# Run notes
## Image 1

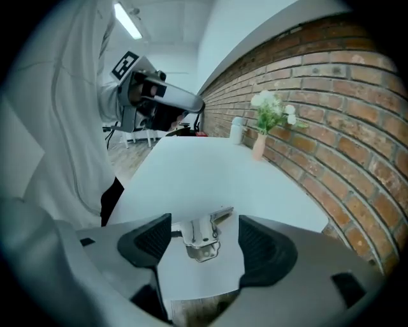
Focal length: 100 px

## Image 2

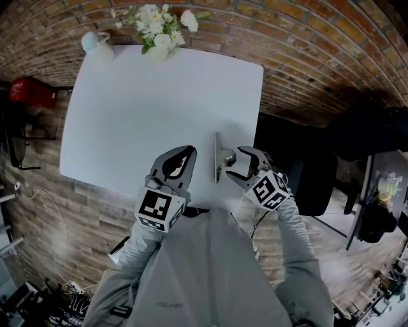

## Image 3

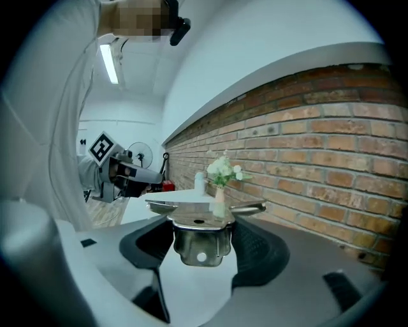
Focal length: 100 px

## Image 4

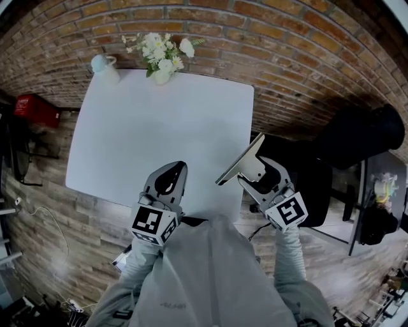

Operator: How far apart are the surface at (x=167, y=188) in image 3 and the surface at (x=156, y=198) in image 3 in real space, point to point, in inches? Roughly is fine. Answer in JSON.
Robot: {"result_in": 47}
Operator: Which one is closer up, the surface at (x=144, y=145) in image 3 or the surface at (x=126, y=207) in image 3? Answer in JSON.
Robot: {"result": "surface at (x=126, y=207) in image 3"}
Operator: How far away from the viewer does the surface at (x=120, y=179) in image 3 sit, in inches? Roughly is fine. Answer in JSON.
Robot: {"result_in": 8}
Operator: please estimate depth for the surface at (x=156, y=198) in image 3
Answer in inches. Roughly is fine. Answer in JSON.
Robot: {"result_in": 25}
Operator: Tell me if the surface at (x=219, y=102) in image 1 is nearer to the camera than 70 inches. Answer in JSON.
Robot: {"result": true}
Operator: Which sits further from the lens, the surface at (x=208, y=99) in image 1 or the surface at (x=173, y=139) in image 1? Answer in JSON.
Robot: {"result": "surface at (x=208, y=99) in image 1"}
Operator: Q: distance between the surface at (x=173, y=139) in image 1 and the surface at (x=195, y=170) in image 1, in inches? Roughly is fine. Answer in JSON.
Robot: {"result_in": 16}
